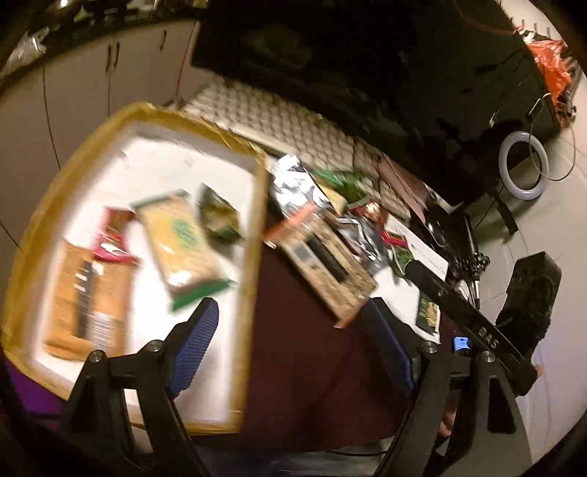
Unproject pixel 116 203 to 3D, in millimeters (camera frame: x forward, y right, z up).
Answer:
(167, -169, 38)

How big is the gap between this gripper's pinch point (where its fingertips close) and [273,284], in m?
0.09

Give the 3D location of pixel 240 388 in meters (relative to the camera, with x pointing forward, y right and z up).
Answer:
(0.129, -0.035, -0.100)

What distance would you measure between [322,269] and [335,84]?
30.4 centimetres

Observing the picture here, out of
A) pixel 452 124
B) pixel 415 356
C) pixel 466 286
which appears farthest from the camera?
pixel 466 286

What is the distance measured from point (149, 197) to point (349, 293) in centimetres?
22.4

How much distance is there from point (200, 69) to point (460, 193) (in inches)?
24.77

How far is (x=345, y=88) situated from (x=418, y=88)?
0.13 m

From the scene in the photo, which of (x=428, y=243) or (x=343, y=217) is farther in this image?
(x=428, y=243)

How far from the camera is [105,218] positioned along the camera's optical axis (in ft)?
0.51

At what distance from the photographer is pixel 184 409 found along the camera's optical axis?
0.12m

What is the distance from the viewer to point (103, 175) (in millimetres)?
167

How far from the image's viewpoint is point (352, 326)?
0.23 m

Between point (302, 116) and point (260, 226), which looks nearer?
point (260, 226)

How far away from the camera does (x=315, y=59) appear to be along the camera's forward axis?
26.7 centimetres

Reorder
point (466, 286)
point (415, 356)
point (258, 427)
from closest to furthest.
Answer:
point (415, 356) < point (258, 427) < point (466, 286)

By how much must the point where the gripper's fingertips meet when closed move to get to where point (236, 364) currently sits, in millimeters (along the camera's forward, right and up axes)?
(9, -38, -50)

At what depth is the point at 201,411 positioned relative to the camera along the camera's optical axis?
0.13 m

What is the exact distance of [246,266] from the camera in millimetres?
180

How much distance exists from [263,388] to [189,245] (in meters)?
0.14

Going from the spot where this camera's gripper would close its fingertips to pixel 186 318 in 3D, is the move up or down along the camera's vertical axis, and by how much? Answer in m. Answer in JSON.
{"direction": "down", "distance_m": 0.026}

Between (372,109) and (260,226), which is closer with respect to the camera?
(260,226)

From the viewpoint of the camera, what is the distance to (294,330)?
0.661 ft

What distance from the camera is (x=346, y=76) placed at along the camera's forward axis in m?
0.29

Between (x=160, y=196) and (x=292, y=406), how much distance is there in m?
0.23

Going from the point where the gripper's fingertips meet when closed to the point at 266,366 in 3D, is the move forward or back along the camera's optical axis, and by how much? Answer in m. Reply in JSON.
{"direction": "forward", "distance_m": 0.043}

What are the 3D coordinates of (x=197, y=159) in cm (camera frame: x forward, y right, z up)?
(24.2, -11.2, 10.0)
